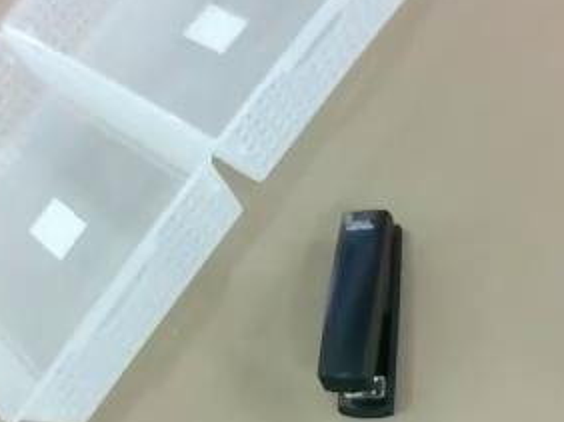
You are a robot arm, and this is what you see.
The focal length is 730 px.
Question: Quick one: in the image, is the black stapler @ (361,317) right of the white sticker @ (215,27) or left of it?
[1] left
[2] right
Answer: 2

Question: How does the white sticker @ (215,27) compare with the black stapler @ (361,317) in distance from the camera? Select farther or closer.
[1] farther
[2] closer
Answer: 1

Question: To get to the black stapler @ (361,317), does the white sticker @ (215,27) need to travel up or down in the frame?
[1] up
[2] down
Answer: 2

